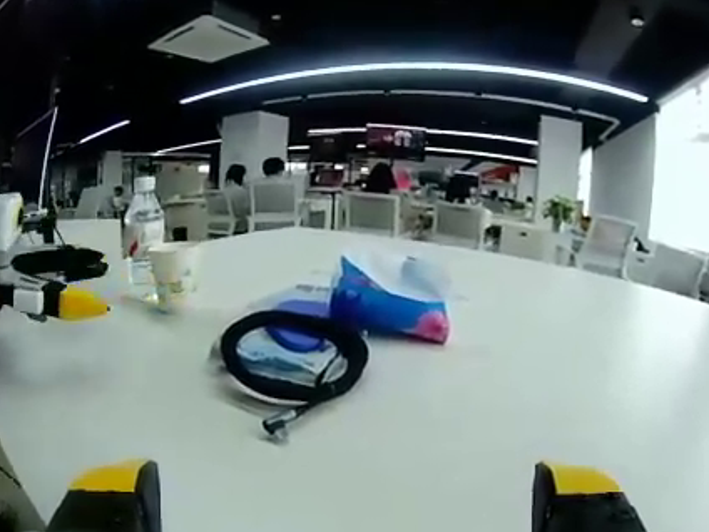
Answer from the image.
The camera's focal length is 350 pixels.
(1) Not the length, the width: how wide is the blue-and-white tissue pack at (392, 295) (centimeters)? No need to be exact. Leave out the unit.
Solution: 9
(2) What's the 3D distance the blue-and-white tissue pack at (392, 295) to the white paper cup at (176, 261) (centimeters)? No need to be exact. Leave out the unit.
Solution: 27
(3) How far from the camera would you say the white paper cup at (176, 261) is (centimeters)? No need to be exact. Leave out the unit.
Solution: 42
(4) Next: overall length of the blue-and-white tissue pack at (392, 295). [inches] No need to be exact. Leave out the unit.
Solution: 5
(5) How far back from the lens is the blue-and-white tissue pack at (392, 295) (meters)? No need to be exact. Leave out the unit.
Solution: 0.38
